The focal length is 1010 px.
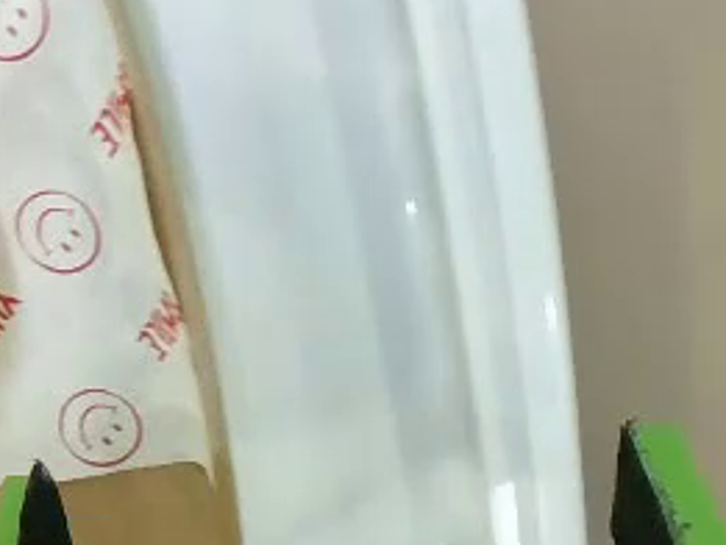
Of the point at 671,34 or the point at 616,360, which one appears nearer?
the point at 671,34

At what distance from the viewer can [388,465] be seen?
0.217 meters

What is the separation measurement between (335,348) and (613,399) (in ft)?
0.214

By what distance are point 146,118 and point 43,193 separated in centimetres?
2.9

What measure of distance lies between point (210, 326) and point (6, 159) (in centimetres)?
5.3

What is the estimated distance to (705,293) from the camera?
0.213 meters

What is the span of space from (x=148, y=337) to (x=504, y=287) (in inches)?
2.85

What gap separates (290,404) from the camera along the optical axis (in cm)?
21.0

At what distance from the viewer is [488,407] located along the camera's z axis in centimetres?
19.5

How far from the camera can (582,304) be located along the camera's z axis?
212 millimetres

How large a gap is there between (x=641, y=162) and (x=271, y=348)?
0.277 ft

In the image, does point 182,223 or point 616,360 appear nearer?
point 182,223

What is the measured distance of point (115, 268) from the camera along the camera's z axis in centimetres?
19.6

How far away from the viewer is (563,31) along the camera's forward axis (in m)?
0.190

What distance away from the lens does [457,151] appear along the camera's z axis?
174mm

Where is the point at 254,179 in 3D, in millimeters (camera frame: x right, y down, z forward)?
(-21, -18, 191)

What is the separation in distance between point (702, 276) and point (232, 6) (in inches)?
4.52

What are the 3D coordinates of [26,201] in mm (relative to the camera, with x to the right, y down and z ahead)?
(-66, -13, 190)

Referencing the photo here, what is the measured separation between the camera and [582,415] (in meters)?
0.222

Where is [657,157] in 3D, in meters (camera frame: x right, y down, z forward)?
(0.061, -0.023, 0.201)
